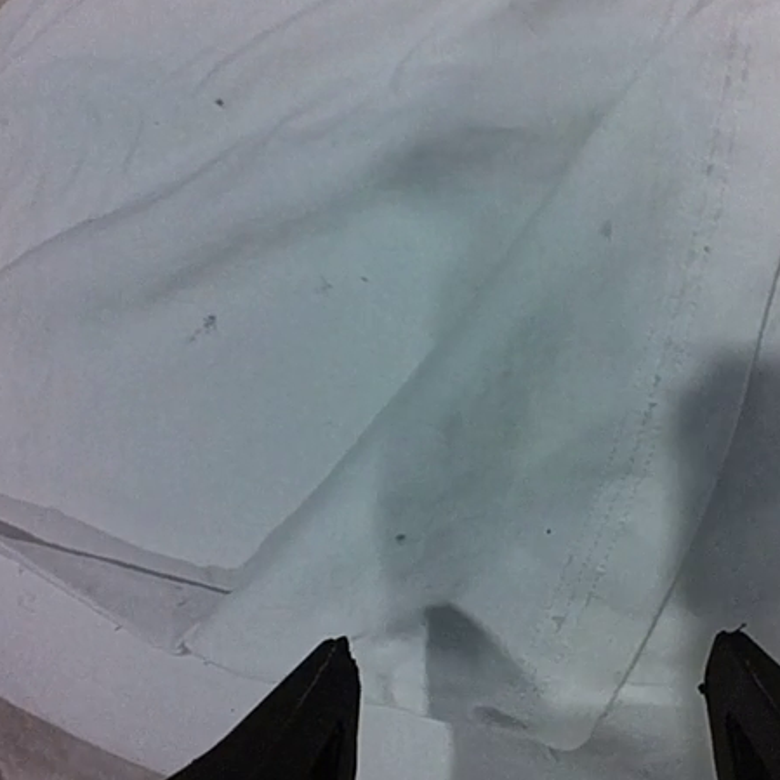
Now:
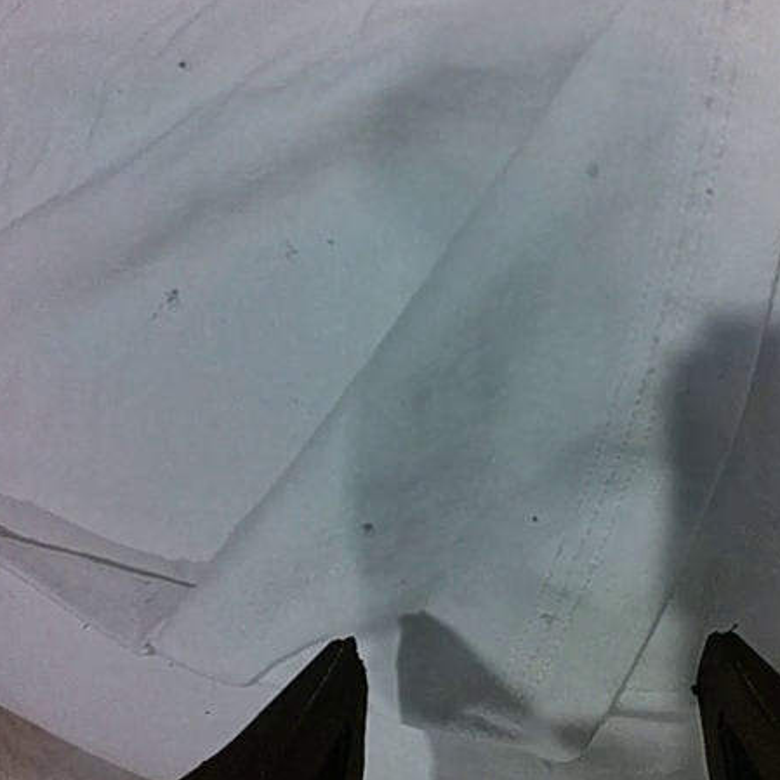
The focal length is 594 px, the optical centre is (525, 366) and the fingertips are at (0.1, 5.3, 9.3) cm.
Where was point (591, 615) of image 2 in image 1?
[597, 617]
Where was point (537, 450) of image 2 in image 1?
[553, 472]
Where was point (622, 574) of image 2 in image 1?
[625, 580]
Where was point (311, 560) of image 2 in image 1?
[346, 567]
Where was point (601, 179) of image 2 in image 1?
[613, 237]
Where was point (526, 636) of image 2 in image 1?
[538, 636]
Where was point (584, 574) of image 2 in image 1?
[591, 580]
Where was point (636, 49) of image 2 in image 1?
[647, 120]
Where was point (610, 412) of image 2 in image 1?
[616, 440]
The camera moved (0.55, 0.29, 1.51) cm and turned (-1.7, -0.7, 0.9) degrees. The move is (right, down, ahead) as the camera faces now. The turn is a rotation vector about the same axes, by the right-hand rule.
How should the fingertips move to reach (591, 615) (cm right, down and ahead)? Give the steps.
In image 1: (597, 617)
Lens distortion: too large to triangulate
Depth by eye ≈ 10.3 cm
Right of the camera ≈ 1.2 cm
Down from the camera ≈ 4.6 cm
From the fingertips = (right, down, depth) - fingertips = (1.2, 4.6, 10.3) - (0.1, 5.3, 9.3) = (1.1, -0.7, 1.0) cm
Between the fingers? maybe
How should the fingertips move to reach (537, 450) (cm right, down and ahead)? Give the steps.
In image 1: (553, 472)
Lens distortion: small
Without the rotation = (553, 472) rotated by (1.7, 0.7, -0.9) degrees = (562, 453)
Parallax in x = 562 - 537 = 25 px
Pixels from centre = 562 - 525 = 37 px
Depth = (focal length * move right - pixels from centre * move ahead) / parallax = (594 * 0.55 - 37 * 1.51) / 25 = (326.7 - 55.87) / 25 = 270.83 / 25 = 10.8 cm
Right of the camera = (x - centre x) * depth / focal length = (537 - 525) * 10.8 / 594 = 0.2 cm
Down from the camera = (y - centre y) * depth / focal length = (450 - 366) * 10.8 / 594 = 1.5 cm
From the fingertips = (right, down, depth) - fingertips = (0.2, 1.5, 10.8) - (0.1, 5.3, 9.3) = (0.1, -3.8, 1.5) cm
Between the fingers? no
